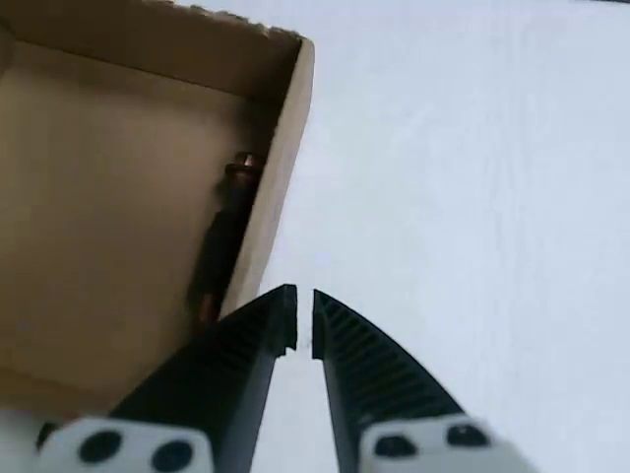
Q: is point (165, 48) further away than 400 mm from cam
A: no
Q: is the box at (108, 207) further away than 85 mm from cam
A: yes
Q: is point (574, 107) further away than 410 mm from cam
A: no
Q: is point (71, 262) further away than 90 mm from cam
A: yes
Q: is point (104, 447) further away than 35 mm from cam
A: yes
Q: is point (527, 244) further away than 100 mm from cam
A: yes
